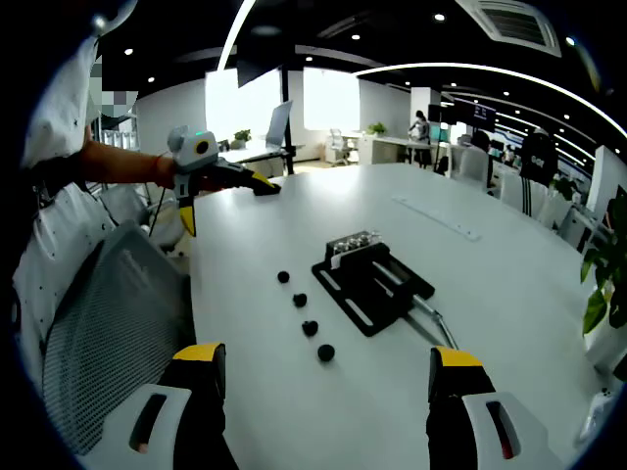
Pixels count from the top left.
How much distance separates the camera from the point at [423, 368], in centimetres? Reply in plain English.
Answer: Relative to the camera, the point at [423, 368] sits at a depth of 18.8 cm.
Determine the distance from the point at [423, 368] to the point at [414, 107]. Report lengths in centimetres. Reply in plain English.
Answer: Straight-line distance, the point at [423, 368] to the point at [414, 107]: 701.4 cm.
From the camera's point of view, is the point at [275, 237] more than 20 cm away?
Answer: yes
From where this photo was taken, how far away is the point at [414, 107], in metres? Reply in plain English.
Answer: Along the camera's viewing axis, the point at [414, 107] is 4.786 m out.
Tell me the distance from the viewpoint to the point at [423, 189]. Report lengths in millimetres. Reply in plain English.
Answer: From the viewpoint of this photo, the point at [423, 189] is 726 mm away.
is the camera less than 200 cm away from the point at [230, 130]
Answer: no
